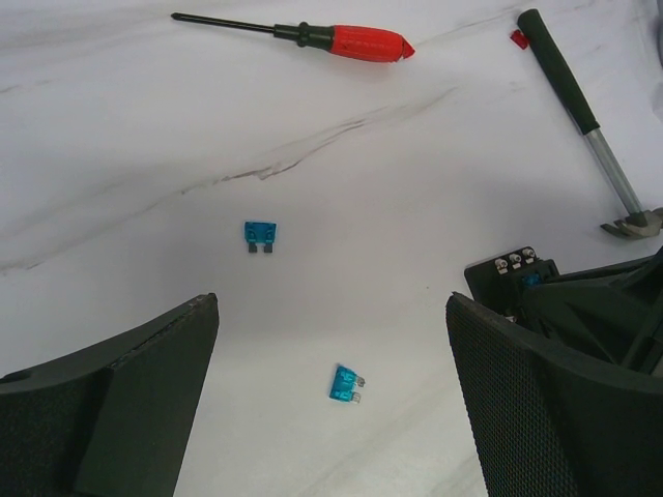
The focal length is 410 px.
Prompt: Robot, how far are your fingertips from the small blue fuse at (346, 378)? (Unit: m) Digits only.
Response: 0.11

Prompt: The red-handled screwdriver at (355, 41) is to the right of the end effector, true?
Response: Yes

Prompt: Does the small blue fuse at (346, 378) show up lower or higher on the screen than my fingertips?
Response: Lower

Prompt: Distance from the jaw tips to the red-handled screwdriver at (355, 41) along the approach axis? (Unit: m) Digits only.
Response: 0.22

